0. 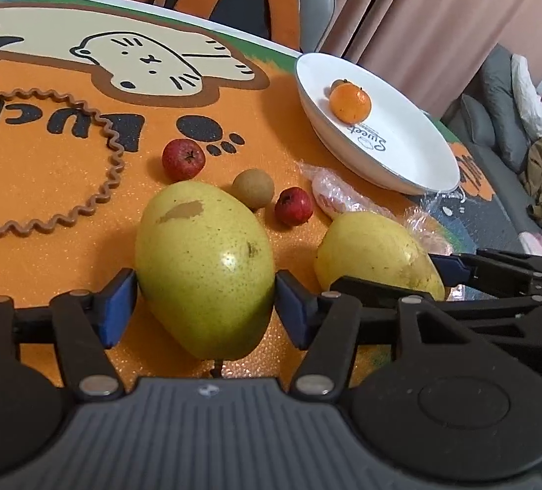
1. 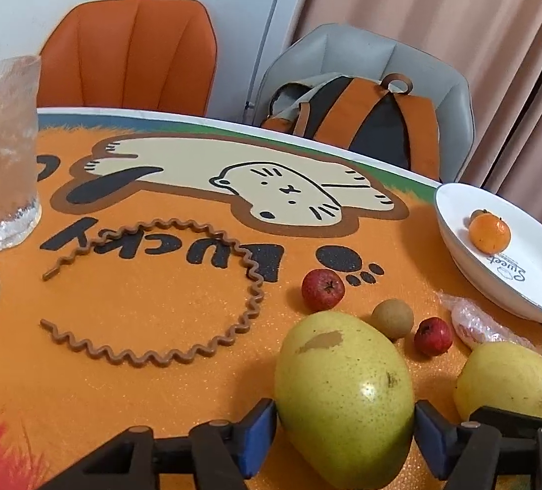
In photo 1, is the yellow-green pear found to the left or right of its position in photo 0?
right

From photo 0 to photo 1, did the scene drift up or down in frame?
down

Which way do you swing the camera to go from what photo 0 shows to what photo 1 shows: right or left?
left

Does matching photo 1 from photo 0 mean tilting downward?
no

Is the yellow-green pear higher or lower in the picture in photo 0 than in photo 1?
higher

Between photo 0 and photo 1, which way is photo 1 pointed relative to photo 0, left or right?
left

